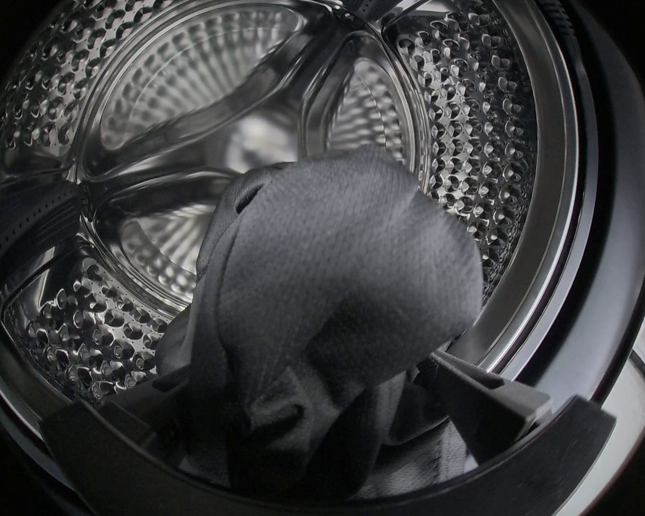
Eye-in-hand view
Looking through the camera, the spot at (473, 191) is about 19.1 centimetres away.
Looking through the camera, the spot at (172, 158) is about 13.5 centimetres away.
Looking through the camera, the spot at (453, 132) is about 18.8 centimetres away.
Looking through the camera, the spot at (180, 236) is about 18.6 centimetres away.
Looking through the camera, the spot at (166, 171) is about 13.9 centimetres away.
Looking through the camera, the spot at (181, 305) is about 21.8 centimetres away.
